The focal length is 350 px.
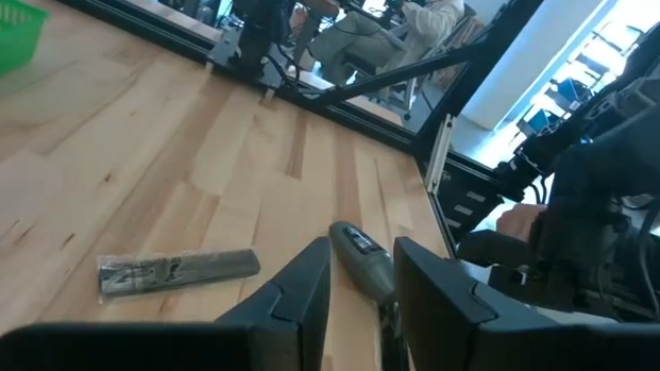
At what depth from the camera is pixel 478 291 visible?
0.07m

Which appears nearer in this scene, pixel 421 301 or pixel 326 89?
pixel 421 301

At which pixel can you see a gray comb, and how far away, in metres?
[176, 272], 0.286 metres

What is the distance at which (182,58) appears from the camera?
567 millimetres

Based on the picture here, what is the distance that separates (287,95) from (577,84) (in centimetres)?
399.6

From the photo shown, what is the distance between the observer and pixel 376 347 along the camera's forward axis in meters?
0.32

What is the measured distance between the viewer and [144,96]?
1.468ft

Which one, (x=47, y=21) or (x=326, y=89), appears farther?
(x=326, y=89)

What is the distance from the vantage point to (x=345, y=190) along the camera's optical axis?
0.49 metres

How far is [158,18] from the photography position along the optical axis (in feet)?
1.97

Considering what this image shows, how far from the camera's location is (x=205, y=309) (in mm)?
275

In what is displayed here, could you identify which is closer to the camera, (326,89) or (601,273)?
(601,273)

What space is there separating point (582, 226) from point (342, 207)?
26.3cm

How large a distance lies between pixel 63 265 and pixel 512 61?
4.17 m

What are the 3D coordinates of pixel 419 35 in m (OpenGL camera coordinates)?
(0.522, 0.877, -1.998)

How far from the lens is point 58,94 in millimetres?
382

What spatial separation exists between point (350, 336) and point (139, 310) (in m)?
0.18

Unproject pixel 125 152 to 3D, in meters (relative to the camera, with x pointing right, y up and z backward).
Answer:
(-0.213, 0.035, -0.361)
